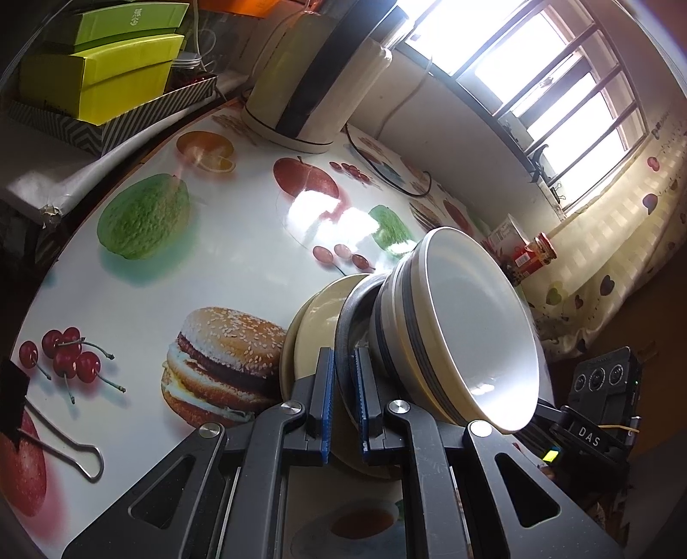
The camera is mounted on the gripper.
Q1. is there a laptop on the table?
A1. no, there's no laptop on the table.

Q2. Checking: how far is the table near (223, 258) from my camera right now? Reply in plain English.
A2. The distance between the camera and the table near (223, 258) comes out to 7.0 in.

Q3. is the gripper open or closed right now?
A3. it's open, with a gap between the two jaws.

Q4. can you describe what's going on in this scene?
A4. a dark gripper is reaching over a table covered in pictures of fruit and a burger, with a stack of bowls and plates right by its jaws. a pale kettle-like appliance with a dark stripe stands toward the back, next to some green and yellow boxes. there's a barred window with a patterned curtain on the right.

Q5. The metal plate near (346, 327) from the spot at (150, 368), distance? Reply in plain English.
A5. A straight line from the metal plate near (346, 327) to the spot at (150, 368) would be 4.5 in long.

